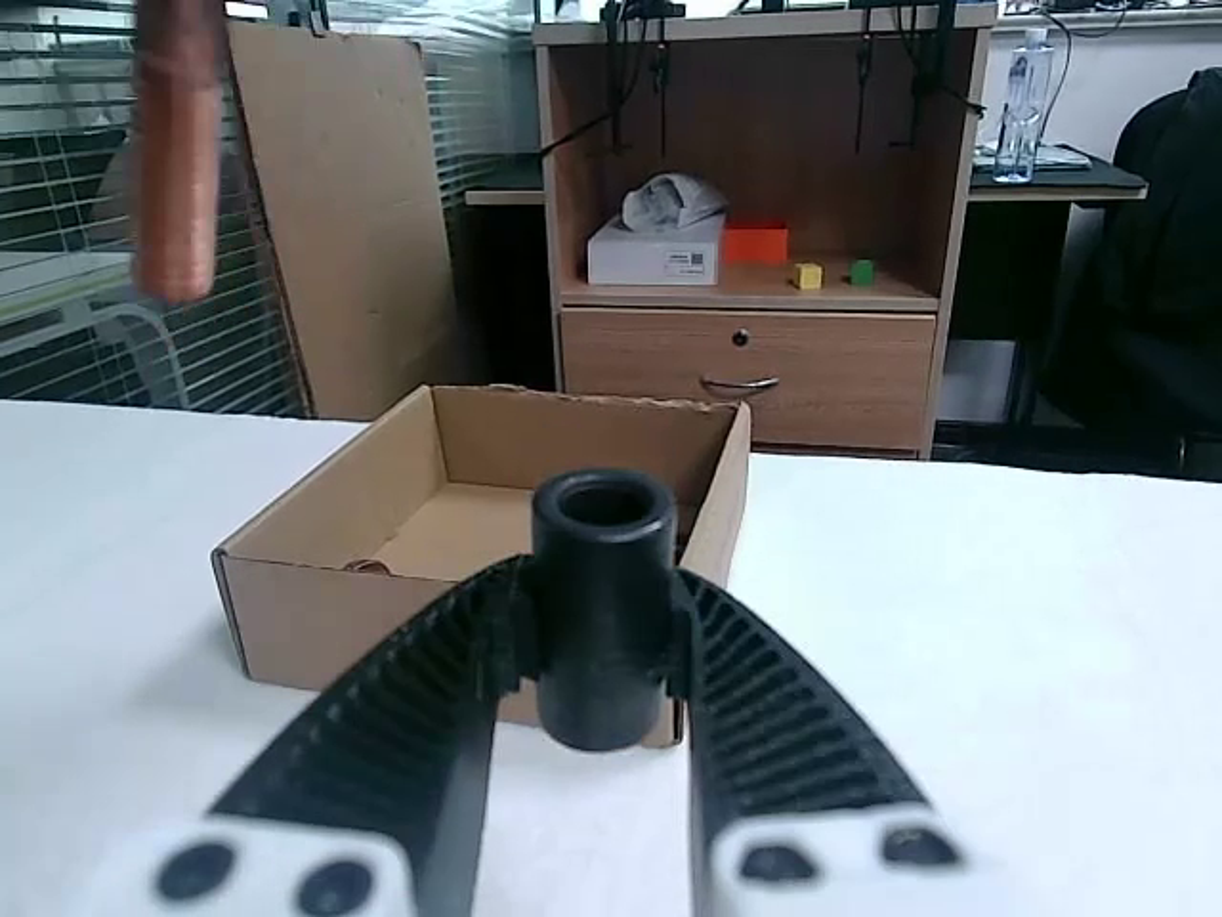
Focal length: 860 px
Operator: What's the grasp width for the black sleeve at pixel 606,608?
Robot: 2.0cm
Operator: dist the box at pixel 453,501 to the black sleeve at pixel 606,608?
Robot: That's roughly 31.0cm.
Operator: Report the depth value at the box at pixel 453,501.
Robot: 41.2cm, roughly.
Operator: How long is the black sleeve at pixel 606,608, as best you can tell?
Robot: Around 4.1cm long.
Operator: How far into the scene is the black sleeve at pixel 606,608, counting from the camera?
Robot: Close to 11.3cm.
